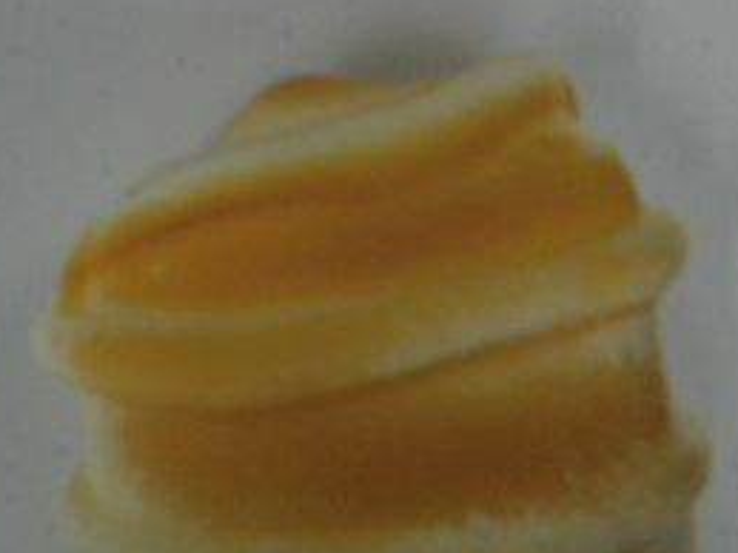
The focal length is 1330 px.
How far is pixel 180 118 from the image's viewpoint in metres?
0.147

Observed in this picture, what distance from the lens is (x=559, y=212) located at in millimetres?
123

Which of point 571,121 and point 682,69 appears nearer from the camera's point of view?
point 571,121

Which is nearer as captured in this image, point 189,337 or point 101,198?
point 189,337

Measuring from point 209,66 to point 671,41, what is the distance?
51 mm

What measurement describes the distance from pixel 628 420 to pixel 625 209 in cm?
2.0

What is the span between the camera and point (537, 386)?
4.77 inches

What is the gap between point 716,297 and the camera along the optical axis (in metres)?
0.158

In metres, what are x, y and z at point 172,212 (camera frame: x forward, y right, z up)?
(0.121, -0.018, 0.006)

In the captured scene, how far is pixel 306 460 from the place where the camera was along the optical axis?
117 mm

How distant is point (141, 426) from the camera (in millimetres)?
121

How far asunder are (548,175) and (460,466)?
0.092ft

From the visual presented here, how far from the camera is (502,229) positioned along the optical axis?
0.121m

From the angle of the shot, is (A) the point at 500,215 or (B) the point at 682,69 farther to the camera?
(B) the point at 682,69

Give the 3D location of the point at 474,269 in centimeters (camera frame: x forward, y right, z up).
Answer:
(11.9, 0.9, 0.1)

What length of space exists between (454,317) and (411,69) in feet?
0.134

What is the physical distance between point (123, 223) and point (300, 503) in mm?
31

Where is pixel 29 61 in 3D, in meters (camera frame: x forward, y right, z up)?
(0.144, -0.037, 0.024)

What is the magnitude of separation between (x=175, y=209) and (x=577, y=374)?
0.131 feet

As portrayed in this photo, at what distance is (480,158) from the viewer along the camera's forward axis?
12.2 centimetres

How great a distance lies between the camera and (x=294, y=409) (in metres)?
0.117
